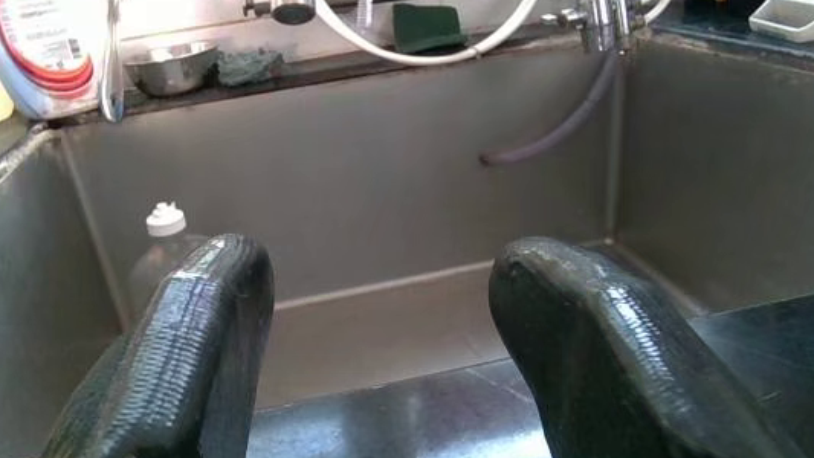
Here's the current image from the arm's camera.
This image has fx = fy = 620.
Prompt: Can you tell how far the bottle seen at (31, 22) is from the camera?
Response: 47.9 centimeters.

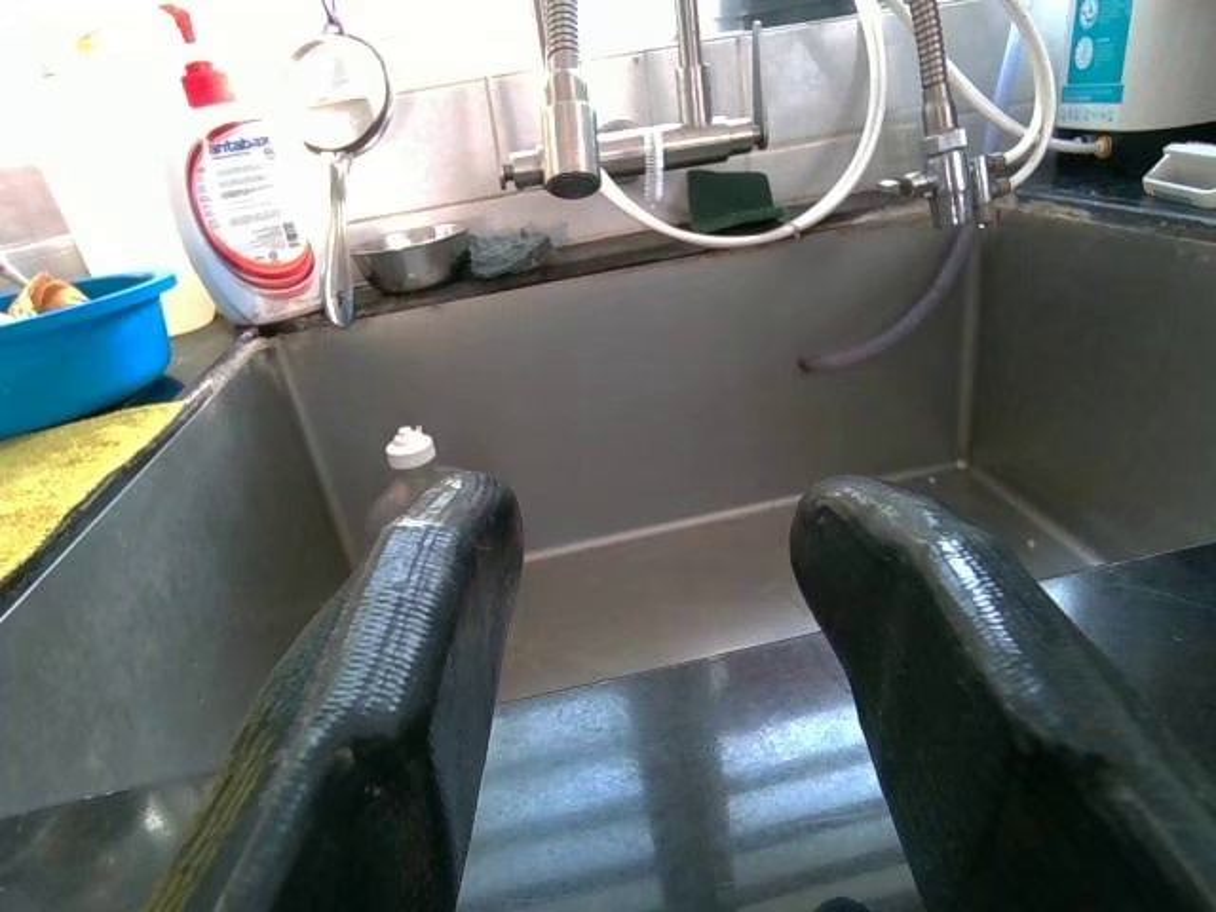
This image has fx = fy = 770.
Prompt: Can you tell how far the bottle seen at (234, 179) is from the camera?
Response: 47.1 centimeters.

